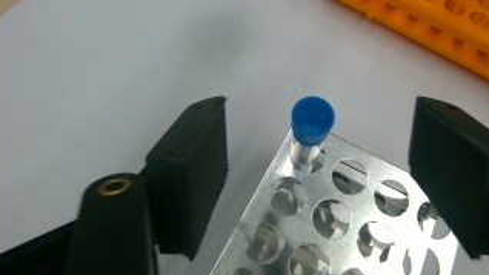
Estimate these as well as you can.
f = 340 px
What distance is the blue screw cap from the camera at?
It's about 127 mm away.
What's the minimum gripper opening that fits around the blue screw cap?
Something like 16 mm.
